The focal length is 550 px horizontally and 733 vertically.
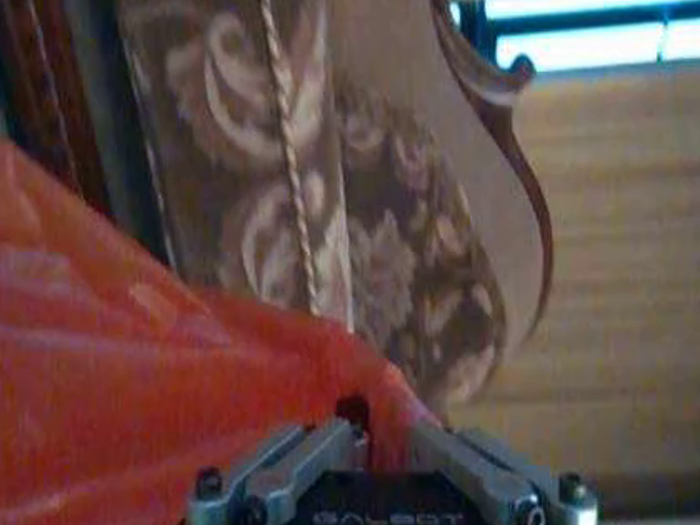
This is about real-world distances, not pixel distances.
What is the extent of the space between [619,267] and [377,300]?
1.65m

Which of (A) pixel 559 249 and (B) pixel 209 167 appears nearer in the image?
(B) pixel 209 167

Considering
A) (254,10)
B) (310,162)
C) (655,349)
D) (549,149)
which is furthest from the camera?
(655,349)

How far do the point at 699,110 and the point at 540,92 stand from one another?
69.9cm

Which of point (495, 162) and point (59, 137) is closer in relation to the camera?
point (59, 137)

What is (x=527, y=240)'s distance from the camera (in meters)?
1.79

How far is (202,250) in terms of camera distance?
65.9 cm

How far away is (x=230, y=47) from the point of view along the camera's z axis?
22.79 inches

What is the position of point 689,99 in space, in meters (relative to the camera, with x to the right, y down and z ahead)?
(1.406, -0.509, 2.235)

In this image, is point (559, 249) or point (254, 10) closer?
point (254, 10)

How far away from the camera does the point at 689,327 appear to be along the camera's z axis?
2.69 m

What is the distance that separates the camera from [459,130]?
1614 mm

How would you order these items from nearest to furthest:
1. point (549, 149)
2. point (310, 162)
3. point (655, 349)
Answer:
point (310, 162) < point (549, 149) < point (655, 349)

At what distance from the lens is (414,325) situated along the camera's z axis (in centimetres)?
150.4

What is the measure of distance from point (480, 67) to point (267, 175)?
112.3cm

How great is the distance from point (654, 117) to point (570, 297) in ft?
2.38

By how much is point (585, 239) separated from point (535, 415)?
0.85m

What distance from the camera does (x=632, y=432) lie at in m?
2.98

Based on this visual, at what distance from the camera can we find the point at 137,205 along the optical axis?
0.74 m

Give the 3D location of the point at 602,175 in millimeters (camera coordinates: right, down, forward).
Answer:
(1098, -284, 2359)

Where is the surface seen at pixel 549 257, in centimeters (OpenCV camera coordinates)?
(67.4, -1.4, 184.4)

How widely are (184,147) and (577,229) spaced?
223.1cm

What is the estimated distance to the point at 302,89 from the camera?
63.2 cm
